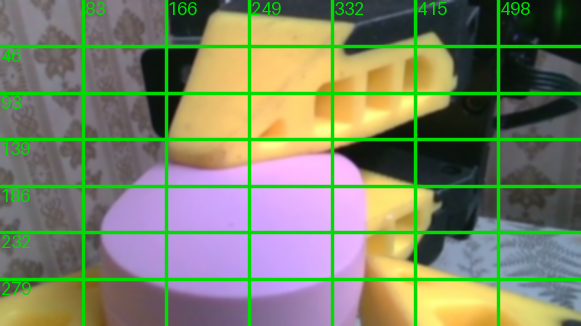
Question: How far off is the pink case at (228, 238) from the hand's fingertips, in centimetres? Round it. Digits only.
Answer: 3

